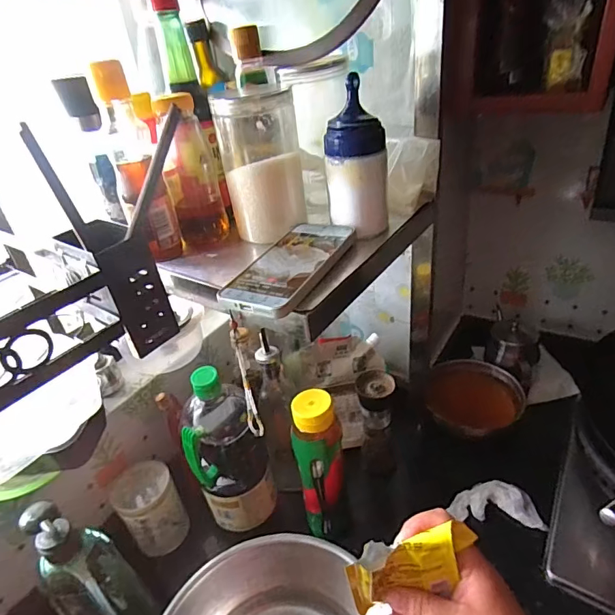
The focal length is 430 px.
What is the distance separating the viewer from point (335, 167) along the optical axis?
1.429 ft

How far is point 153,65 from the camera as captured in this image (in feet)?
1.776

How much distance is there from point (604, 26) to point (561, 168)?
26.4 centimetres

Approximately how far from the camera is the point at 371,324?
802 millimetres

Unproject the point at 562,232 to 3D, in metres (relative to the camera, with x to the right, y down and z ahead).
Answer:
(0.471, -0.139, 0.793)

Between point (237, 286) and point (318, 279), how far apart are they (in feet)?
0.237

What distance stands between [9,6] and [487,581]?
26.29 inches

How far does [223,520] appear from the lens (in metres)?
0.631

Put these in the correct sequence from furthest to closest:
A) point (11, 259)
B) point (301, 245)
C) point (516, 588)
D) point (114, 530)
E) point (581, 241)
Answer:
point (581, 241) → point (114, 530) → point (516, 588) → point (11, 259) → point (301, 245)

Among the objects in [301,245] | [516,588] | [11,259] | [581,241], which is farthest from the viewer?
[581,241]

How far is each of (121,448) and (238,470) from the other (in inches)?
7.86

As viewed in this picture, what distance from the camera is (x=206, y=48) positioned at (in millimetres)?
569

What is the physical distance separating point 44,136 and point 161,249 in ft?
0.606

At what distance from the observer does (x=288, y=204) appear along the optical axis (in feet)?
1.540

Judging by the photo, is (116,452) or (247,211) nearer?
(247,211)

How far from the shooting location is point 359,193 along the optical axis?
43.4 cm

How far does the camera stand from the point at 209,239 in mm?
483

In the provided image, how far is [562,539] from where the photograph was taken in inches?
26.68

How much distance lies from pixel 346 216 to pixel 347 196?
22 mm

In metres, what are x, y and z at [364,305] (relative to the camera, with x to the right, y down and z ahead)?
(0.105, -0.004, 0.789)

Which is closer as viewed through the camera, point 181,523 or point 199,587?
point 199,587

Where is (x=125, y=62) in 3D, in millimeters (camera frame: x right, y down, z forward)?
(-222, -298, 523)

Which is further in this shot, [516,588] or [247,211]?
[516,588]
